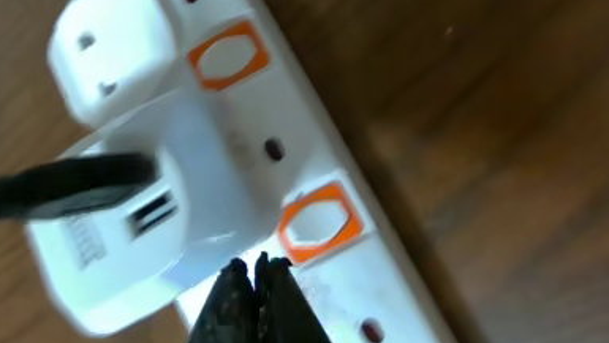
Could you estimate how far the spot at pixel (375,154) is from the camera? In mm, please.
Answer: 160
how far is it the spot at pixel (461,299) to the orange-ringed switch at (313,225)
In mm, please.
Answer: 49
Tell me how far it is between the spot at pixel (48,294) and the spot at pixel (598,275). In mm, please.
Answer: 197
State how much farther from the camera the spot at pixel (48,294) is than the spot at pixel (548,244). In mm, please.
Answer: 63
